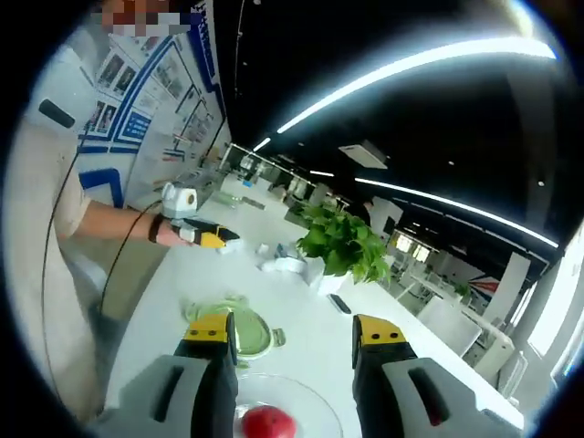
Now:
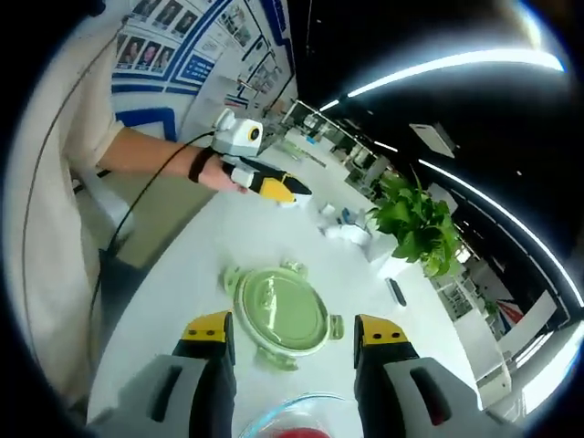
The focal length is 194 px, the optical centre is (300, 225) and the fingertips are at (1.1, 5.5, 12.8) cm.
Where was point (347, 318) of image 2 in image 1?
[288, 329]
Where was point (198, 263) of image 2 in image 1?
[165, 304]
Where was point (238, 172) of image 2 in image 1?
[183, 231]
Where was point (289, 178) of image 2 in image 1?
[222, 229]
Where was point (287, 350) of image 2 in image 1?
[240, 356]
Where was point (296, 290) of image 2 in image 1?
[240, 314]
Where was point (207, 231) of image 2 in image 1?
[168, 280]
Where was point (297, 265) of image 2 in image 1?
[238, 297]
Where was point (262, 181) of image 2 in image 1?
[200, 235]
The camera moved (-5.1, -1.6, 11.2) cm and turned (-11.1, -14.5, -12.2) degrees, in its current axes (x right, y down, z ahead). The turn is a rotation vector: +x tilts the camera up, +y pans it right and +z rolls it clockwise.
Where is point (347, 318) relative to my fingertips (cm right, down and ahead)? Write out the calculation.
Same point in image 1: (288, 329)
Lens distortion: too large to triangulate
Estimated depth ≈ 34.5 cm
Right of the camera ≈ 9.2 cm
Down from the camera ≈ 18.3 cm
Offset = (right, down, depth) − fingertips = (9.2, 18.3, 34.5) − (1.1, 5.5, 12.8) = (8.1, 12.8, 21.7) cm
Between the fingers? no
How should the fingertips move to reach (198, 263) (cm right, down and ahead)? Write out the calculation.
Same point in image 1: (165, 304)
Lens distortion: too large to triangulate
Estimated depth ≈ 25.0 cm
Right of the camera ≈ -14.9 cm
Down from the camera ≈ 5.5 cm
Offset = (right, down, depth) − fingertips = (-14.9, 5.5, 25.0) − (1.1, 5.5, 12.8) = (-16.0, 0.0, 12.2) cm
Between the fingers? no
